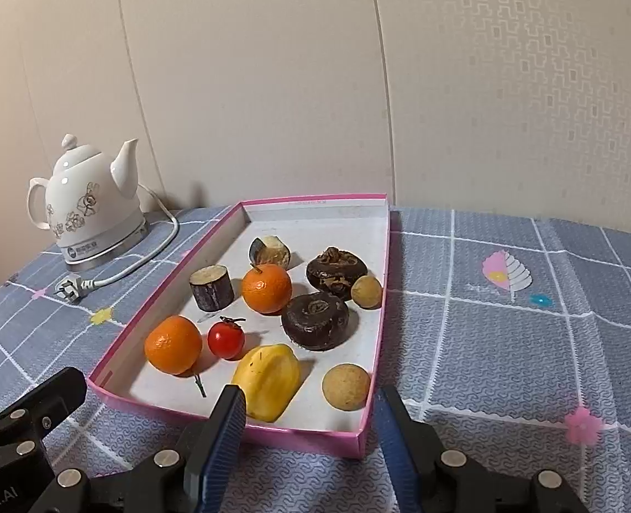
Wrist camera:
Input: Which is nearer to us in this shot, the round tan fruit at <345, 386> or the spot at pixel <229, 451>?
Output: The spot at pixel <229, 451>
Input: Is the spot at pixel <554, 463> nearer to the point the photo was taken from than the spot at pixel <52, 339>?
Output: Yes
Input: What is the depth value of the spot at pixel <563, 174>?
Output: 0.331 m
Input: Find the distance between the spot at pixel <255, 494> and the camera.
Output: 0.141 m
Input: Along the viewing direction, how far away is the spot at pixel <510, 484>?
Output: 0.060 m
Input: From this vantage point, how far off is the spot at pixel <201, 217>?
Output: 0.495 m
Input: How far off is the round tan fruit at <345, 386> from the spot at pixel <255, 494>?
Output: 0.076 m
